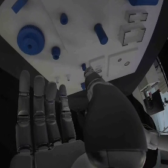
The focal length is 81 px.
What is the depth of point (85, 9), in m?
0.113
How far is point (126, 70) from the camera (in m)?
0.321
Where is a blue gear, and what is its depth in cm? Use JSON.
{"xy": [29, 39], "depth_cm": 13.1}
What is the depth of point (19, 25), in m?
0.115
